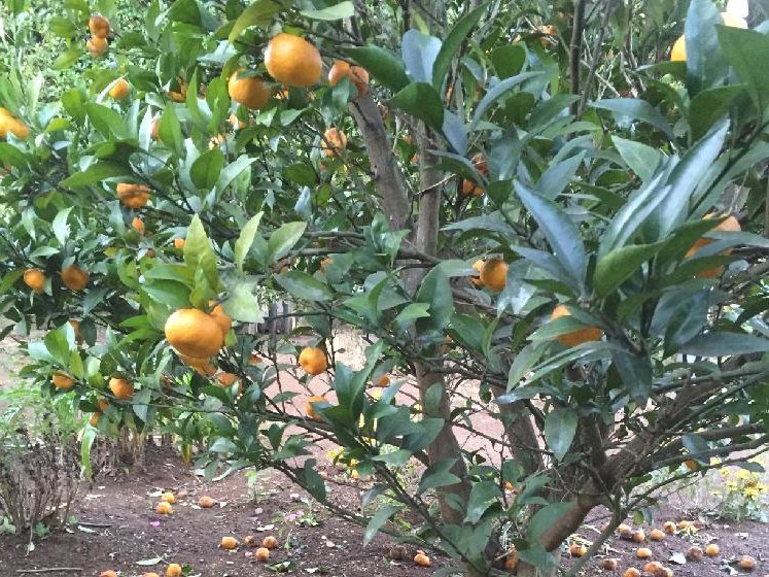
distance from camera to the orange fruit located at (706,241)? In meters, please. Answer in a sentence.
The depth is 0.984 meters.

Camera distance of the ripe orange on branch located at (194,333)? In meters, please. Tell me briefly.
Around 1.129 meters.

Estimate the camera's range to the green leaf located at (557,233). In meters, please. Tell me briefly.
Depth: 0.949 meters.

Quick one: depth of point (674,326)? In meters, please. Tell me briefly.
Roughly 1.018 meters.

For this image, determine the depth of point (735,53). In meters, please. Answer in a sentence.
It's 0.928 meters away.

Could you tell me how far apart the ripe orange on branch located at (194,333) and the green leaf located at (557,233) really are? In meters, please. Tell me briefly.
Roughly 0.391 meters.

